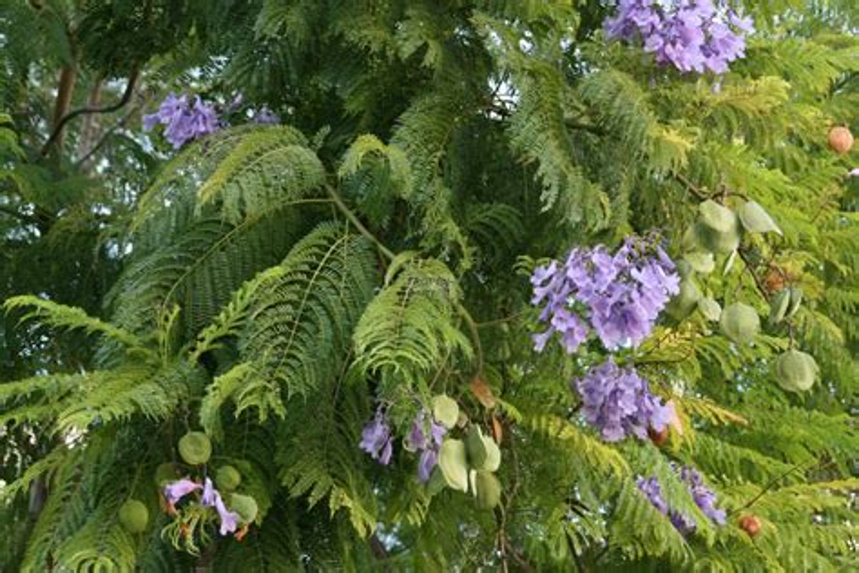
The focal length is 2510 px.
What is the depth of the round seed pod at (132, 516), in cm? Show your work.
Opposite edges: (134, 499), (134, 534)
Physical size ≈ 4.2 cm
Size in the image = 534 - 499 = 35 px
Distance from the camera = focal length · physical size / size in the image = 2510 · 4.2 / 35 = 301.2 cm
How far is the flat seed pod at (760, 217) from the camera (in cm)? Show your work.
Opposite edges: (751, 200), (780, 235)
Physical size ≈ 5.7 cm
Size in the image = √((780 - 751)² + (235 - 200)²) = 45 px
Distance from the camera = focal length · physical size / size in the image = 2510 · 5.7 / 45 = 317.9 cm
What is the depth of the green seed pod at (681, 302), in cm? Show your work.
Opposite edges: (694, 281), (671, 318)
Physical size ≈ 5.5 cm
Size in the image = √((694 - 671)² + (318 - 281)²) = 44 px
Distance from the camera = focal length · physical size / size in the image = 2510 · 5.5 / 44 = 313.8 cm
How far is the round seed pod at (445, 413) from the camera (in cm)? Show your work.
Opposite edges: (446, 394), (446, 428)
Physical size ≈ 4.1 cm
Size in the image = 428 - 394 = 34 px
Distance from the camera = focal length · physical size / size in the image = 2510 · 4.1 / 34 = 302.7 cm
